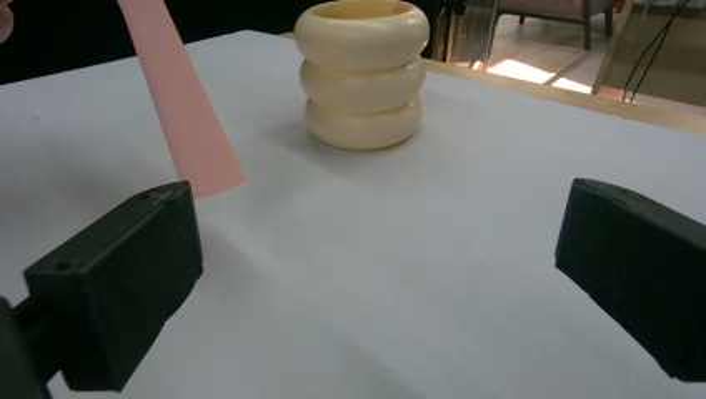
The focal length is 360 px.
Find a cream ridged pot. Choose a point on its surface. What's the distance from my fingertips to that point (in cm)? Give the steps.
Where the fingertips would meet: pixel (380, 220), depth ≈ 11.2 cm
Cream ridged pot: pixel (362, 37), depth ≈ 23.9 cm
Ahead = object depth - fingertip depth = 23.9 - 11.2 = 12.7 cm
Right of the fingertips ≈ -0.2 cm
Down from the fingertips ≈ -11.4 cm
Distance = √(ahead² + right² + down²) = √(12.7² + (-0.2)² + (-11.4)²) = 17.1 cm
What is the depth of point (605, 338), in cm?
16.1
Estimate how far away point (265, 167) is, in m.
0.287
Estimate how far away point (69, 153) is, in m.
0.316
